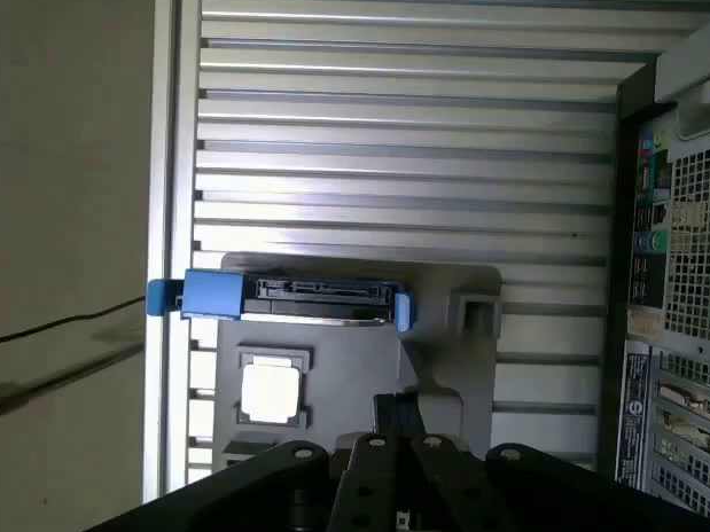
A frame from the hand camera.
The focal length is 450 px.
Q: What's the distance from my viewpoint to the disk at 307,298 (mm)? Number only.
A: 201
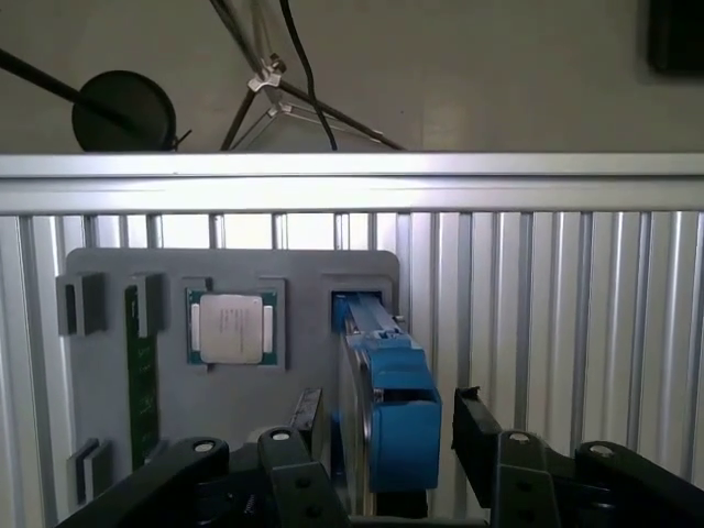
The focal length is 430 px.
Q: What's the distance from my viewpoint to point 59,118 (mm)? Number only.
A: 1059
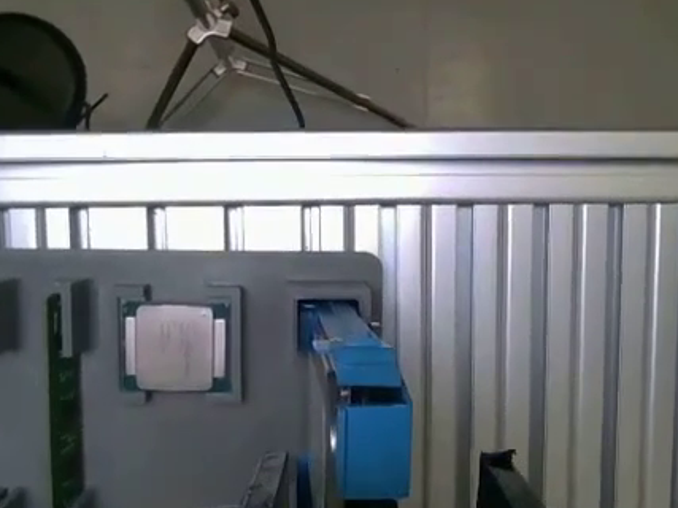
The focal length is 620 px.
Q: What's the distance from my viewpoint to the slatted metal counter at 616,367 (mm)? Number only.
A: 332
